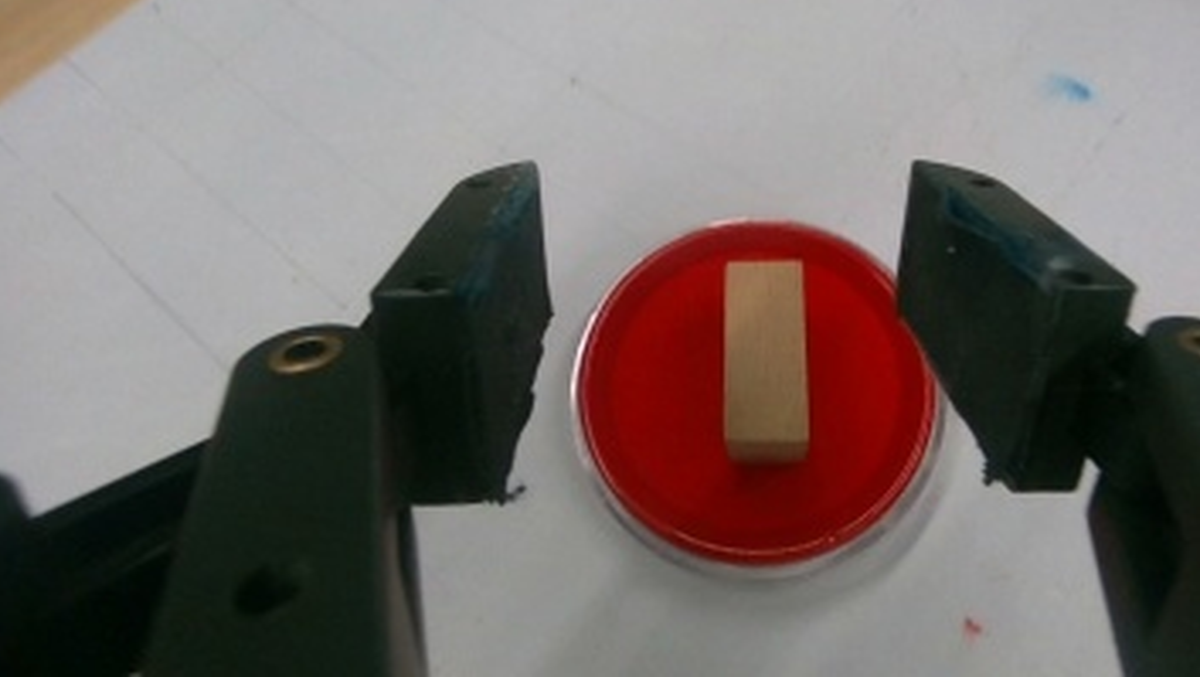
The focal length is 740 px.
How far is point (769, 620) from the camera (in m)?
0.149
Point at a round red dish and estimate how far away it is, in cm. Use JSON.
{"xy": [749, 515], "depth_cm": 14.6}
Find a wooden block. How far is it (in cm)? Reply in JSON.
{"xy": [769, 420], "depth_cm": 13.0}
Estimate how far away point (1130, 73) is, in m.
0.199
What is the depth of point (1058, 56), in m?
0.203
